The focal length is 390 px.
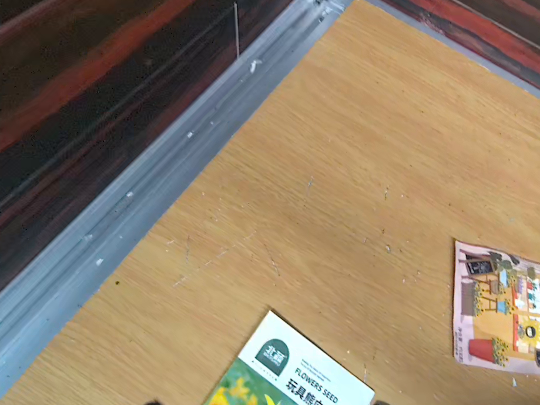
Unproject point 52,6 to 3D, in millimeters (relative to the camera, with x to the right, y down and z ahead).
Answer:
(-150, -132, 322)

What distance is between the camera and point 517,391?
32.8cm

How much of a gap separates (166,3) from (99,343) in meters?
0.290

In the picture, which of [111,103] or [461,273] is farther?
[111,103]

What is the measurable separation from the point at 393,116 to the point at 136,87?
284 millimetres

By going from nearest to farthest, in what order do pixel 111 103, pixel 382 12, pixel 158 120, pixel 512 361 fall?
pixel 512 361
pixel 111 103
pixel 158 120
pixel 382 12

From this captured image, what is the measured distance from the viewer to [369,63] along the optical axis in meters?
0.503

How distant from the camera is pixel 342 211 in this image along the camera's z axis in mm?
411

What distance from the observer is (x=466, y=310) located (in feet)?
1.183

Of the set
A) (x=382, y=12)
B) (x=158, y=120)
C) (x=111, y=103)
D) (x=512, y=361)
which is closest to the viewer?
(x=512, y=361)

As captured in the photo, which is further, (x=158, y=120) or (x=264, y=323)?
(x=158, y=120)

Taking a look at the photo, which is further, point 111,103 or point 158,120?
point 158,120

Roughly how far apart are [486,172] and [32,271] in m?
0.478

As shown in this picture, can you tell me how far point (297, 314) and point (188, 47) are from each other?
29.1 centimetres

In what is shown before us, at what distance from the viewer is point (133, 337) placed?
0.363 metres

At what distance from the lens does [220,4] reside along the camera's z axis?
0.460m

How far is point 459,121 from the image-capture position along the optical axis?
0.463 meters

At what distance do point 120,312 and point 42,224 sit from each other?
0.384ft

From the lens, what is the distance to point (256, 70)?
521mm

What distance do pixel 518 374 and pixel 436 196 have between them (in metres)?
0.185

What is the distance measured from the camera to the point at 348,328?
0.359 meters

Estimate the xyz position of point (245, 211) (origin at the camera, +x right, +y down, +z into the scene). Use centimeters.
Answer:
(-2.0, 0.8, 41.3)

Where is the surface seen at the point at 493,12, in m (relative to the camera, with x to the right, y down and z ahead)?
(0.295, -0.236, 0.470)
